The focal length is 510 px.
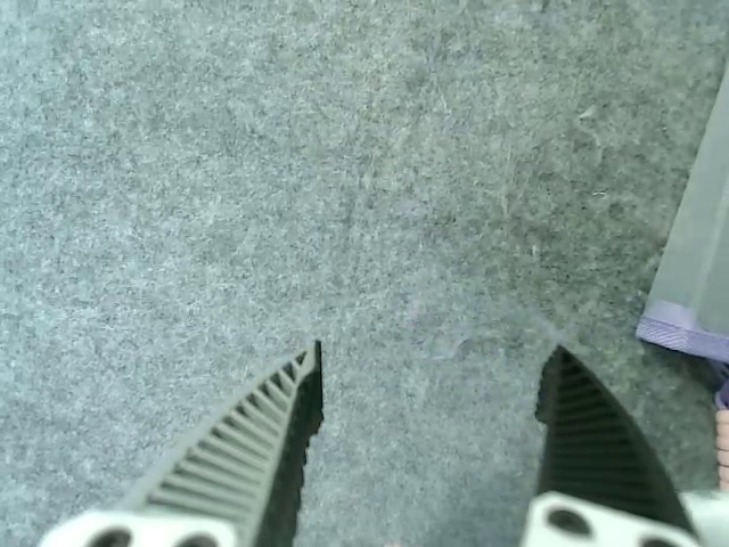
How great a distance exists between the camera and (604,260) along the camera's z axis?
0.760 ft

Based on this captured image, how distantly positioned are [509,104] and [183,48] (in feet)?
0.523

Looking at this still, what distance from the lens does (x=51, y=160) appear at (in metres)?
0.258

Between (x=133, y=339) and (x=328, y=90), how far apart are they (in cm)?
15.3

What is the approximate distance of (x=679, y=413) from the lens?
8.95 inches

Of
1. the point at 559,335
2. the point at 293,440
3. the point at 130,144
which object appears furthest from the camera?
the point at 130,144

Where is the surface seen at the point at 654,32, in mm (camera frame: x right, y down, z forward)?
(132, -109, 232)

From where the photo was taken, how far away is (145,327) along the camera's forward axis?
25.1 centimetres

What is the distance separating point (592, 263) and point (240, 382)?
172 millimetres

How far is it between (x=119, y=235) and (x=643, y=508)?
9.69 inches

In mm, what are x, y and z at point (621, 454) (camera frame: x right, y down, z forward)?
(44, 31, 88)

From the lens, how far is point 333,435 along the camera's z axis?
241 millimetres

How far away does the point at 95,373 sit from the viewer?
0.829 ft

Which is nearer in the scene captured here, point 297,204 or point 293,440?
point 293,440

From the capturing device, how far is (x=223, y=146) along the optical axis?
25.0 centimetres

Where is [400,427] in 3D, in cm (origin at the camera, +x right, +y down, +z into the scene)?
(1.8, 7.1, 23.8)

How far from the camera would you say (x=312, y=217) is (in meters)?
0.245

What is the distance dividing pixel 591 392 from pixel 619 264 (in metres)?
0.144

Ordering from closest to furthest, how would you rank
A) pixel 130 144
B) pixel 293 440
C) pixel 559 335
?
pixel 293 440 < pixel 559 335 < pixel 130 144

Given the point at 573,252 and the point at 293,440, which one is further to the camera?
the point at 573,252

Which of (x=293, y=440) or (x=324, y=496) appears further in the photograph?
(x=324, y=496)

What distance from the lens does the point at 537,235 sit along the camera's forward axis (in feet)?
0.770

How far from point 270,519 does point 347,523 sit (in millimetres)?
173
